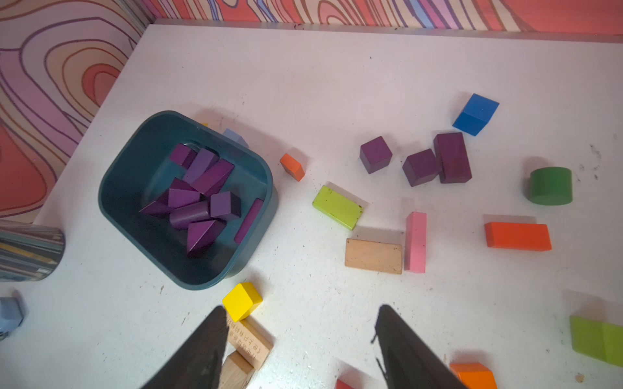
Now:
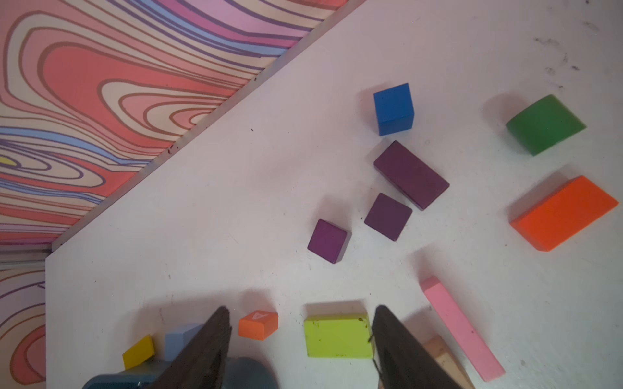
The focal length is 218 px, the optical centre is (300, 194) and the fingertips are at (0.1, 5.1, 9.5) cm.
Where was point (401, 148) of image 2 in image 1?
[460, 139]
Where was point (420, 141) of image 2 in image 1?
[473, 147]
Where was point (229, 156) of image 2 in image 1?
[341, 61]
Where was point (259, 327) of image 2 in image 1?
[296, 165]
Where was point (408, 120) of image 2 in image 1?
[479, 126]
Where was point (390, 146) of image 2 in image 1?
[455, 133]
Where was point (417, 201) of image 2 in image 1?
[445, 174]
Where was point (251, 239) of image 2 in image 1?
[319, 122]
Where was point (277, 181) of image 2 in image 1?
[363, 102]
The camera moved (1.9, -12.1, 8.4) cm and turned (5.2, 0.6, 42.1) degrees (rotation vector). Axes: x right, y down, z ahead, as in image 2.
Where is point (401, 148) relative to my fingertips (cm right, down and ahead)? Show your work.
In image 1: (460, 139)
Lens distortion: small
Corrected for the turn = (460, 139) rotated by (-5.2, -0.6, -42.1) degrees = (383, 71)
Disparity in y = 71 - 148 = -77 px
Pixels from centre = 71 - 194 = -123 px
Depth = (focal length · move down - pixels from centre · move ahead) / disparity = (218 · (-12.1) - (-123) · 8.4) / (-77) = (-2637.8 - (-1033.2)) / (-77) = -1604.6 / (-77) = 20.8 cm
Right of the camera ≈ 9.7 cm
Down from the camera ≈ -4.1 cm
Offset = (right, down, depth) - fingertips = (9.7, -4.1, 20.8) - (0.1, 5.1, 9.5) = (9.6, -9.2, 11.3) cm
Between the fingers? no
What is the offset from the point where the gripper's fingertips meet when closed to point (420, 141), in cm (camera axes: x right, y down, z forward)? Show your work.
In image 1: (473, 147)
Lens distortion: small
Corrected for the turn = (473, 147) rotated by (-5.2, -0.6, -42.1) degrees = (397, 68)
Disparity in y = 68 - 141 = -73 px
Pixels from centre = 68 - 194 = -126 px
Depth = (focal length · move down - pixels from centre · move ahead) / disparity = (218 · (-12.1) - (-126) · 8.4) / (-73) = (-2637.8 - (-1058.4)) / (-73) = -1579.4 / (-73) = 21.6 cm
Right of the camera ≈ 11.9 cm
Down from the camera ≈ -4.9 cm
Offset = (right, down, depth) - fingertips = (11.9, -4.9, 21.6) - (0.1, 5.1, 9.5) = (11.8, -10.0, 12.1) cm
Between the fingers? no
